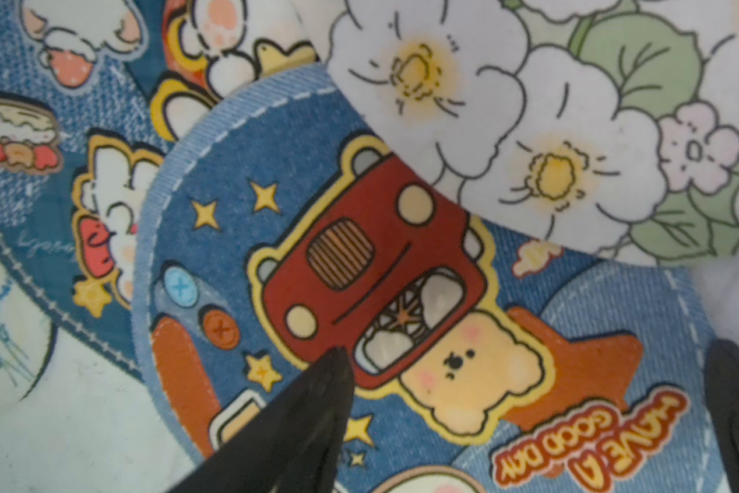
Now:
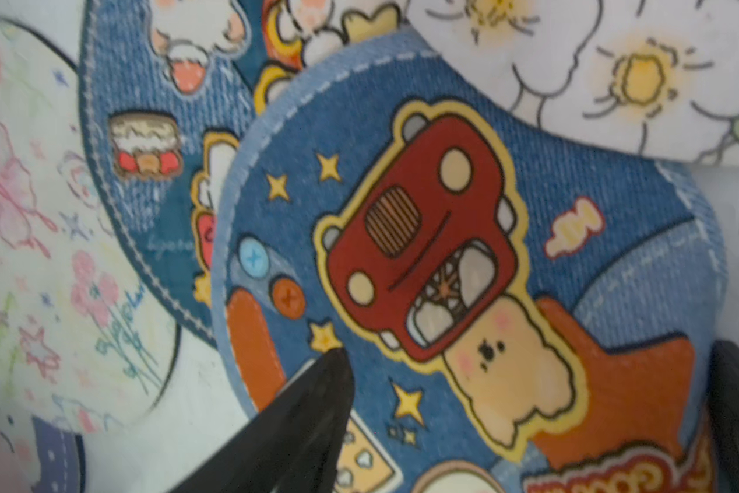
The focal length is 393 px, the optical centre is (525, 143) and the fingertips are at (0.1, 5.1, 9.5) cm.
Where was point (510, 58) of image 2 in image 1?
[434, 136]
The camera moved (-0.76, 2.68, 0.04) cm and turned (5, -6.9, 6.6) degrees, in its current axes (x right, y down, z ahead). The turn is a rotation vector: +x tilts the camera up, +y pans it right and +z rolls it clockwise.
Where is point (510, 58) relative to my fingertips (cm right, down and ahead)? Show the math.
Same point in image 1: (434, 136)
Lens distortion: small
Corrected for the turn = (434, 136) rotated by (-5, 6.9, -6.6) degrees = (484, 178)
Shift in y = 178 − 58 = 120 px
Pixels from centre = 178 − 143 = 35 px
Depth = (focal length × move down − pixels from centre × move ahead) / shift = (393 × 2.68 − 35 × 0.04) / 120 = (1053.24 − 1.4) / 120 = 1051.84 / 120 = 8.8 cm
Right of the camera = (x − centre x) × depth / focal length = (510 − 525) × 8.8 / 393 = -0.3 cm
Down from the camera = (y − centre y) × depth / focal length = (58 − 143) × 8.8 / 393 = -1.9 cm
Offset = (right, down, depth) − fingertips = (-0.3, -1.9, 8.8) − (0.1, 5.1, 9.5) = (-0.4, -7.0, -0.7) cm
Between the fingers? no
